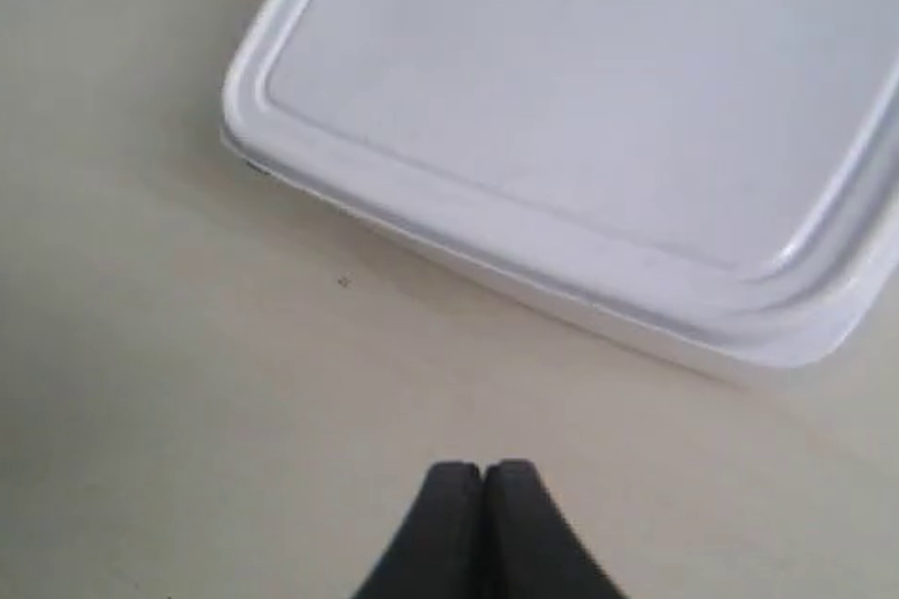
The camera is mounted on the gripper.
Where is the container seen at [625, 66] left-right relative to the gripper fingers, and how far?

5 centimetres to the right

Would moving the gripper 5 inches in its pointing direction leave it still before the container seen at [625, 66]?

Yes

